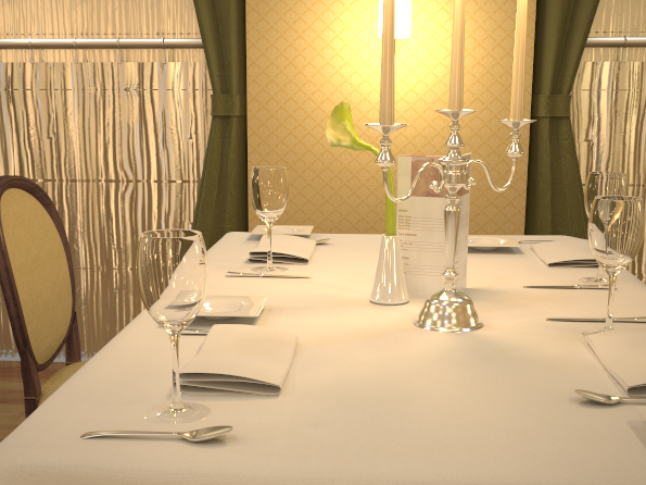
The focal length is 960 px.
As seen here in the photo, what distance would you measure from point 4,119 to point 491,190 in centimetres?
202

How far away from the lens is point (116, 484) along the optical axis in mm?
1019

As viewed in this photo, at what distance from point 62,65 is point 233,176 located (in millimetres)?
860

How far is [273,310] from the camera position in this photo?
177 centimetres

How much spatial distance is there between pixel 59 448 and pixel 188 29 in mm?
3098

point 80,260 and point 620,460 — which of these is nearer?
point 620,460

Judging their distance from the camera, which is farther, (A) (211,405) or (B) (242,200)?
(B) (242,200)

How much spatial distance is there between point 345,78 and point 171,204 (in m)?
0.91

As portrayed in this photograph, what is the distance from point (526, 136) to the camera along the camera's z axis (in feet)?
12.2

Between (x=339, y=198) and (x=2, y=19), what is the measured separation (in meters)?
1.58

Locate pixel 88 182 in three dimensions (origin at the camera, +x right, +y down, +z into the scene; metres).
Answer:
(-0.98, -0.25, 4.03)

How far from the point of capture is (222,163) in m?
3.85

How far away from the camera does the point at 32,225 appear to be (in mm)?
2292

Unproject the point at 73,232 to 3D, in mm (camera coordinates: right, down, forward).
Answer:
(-1057, -43, 4068)

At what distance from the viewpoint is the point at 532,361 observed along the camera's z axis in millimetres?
1442

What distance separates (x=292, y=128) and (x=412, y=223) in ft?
6.42

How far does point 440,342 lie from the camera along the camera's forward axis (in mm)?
1551

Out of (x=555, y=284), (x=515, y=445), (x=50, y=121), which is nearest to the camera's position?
(x=515, y=445)

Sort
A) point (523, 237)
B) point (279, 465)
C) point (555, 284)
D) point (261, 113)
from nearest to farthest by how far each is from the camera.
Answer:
point (279, 465) < point (555, 284) < point (523, 237) < point (261, 113)

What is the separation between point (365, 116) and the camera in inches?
147

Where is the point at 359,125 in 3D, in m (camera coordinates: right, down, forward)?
(0.14, -0.45, 3.75)

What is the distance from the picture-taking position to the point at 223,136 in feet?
12.6

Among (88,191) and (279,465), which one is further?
(88,191)
